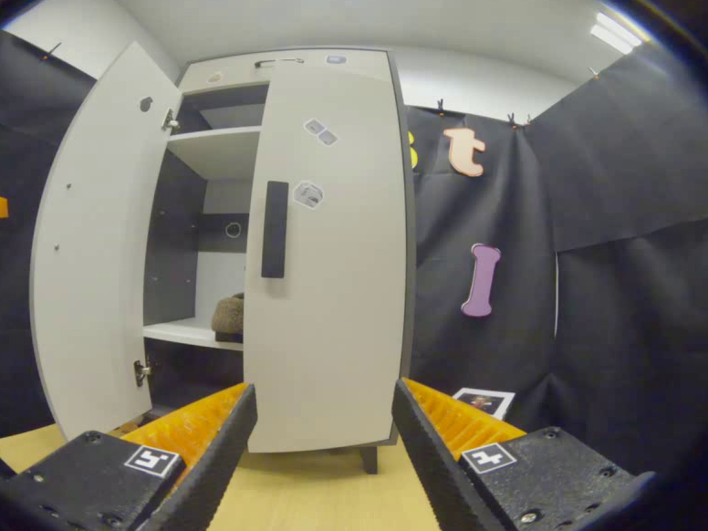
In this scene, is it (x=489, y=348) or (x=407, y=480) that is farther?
(x=489, y=348)

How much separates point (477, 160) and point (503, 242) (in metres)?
0.433

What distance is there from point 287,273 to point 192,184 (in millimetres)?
489

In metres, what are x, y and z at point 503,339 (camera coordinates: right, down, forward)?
(0.613, 0.332, 1.040)

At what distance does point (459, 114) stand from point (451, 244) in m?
0.798

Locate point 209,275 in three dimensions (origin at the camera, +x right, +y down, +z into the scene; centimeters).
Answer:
(-39.3, 2.9, 72.8)

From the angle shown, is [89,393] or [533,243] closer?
[89,393]

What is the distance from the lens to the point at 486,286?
3.515 feet

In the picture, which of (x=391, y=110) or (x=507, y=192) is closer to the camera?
(x=391, y=110)

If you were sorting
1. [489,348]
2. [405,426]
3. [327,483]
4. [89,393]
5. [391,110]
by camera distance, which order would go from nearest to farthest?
1. [405,426]
2. [89,393]
3. [327,483]
4. [391,110]
5. [489,348]

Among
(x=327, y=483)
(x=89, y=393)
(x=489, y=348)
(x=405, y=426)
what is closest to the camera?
(x=405, y=426)

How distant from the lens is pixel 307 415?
390mm

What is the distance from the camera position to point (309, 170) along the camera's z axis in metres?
0.439

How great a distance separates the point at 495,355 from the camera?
3.395ft

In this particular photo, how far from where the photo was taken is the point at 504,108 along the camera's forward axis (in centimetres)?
122.9

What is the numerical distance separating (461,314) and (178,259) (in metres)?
0.978

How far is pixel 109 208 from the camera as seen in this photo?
13.67 inches

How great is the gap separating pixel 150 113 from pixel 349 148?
0.412 m

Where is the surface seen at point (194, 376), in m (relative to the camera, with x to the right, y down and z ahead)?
(-0.415, 0.337, 0.639)

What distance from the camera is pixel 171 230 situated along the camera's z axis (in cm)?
57.7

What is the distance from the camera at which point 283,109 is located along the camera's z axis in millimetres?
433

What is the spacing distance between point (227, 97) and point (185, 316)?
650mm

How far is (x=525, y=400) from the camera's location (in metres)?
0.990
